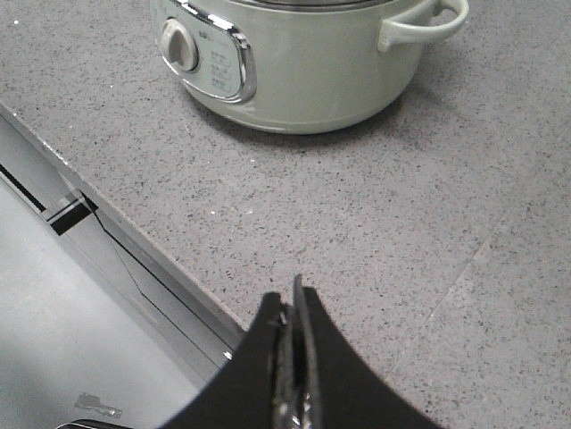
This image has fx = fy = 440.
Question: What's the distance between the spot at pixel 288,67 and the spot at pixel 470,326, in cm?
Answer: 22.6

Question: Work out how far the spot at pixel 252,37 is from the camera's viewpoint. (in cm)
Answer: 30.7

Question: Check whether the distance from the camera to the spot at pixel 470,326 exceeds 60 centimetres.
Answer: No.

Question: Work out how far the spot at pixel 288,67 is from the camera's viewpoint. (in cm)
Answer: 32.3

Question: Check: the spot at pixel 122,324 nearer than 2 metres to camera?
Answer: Yes.

